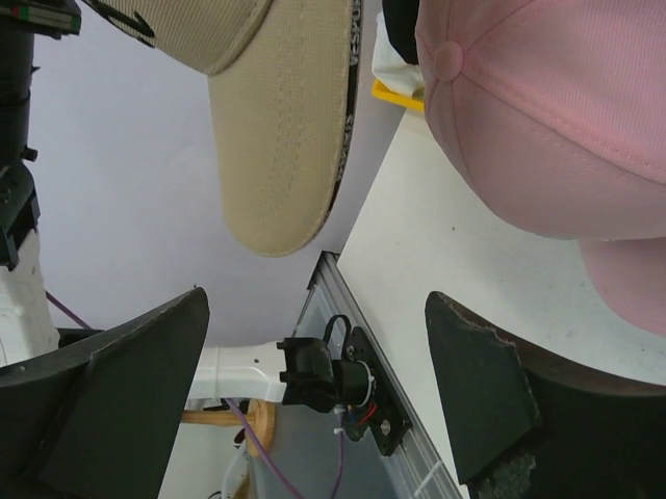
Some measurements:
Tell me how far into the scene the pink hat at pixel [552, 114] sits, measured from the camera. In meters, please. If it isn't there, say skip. 0.142
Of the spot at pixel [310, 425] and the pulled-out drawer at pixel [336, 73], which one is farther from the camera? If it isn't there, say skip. skip
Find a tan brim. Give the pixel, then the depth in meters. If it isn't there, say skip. [286, 135], 0.133 m
